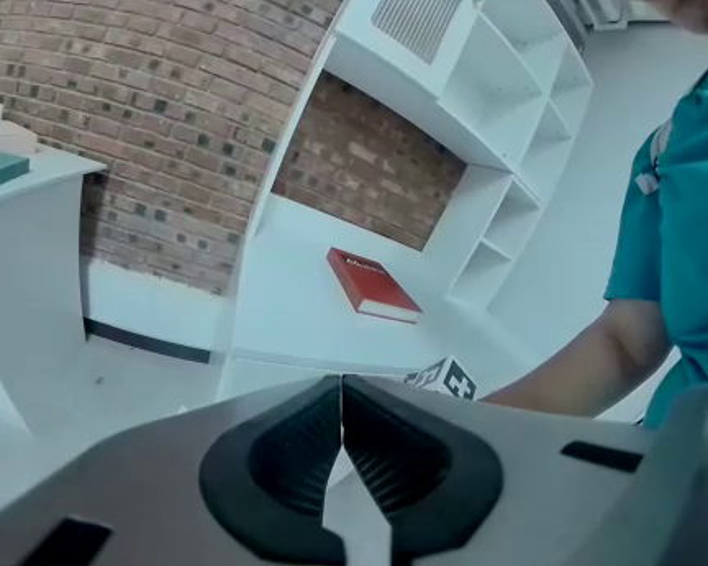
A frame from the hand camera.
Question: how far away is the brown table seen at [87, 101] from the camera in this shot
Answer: I don't see any brown table in this image.

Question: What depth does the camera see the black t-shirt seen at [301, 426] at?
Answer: I can't answer that: there isn't a black t-shirt in the photo.

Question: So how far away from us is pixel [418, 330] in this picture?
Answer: 56.0 centimeters

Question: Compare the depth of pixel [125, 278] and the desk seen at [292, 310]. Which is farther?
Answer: pixel [125, 278]

